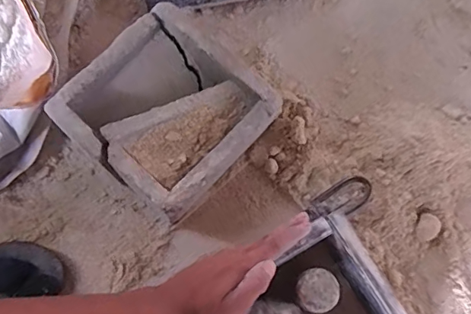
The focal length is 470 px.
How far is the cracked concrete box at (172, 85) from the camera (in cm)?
59.6
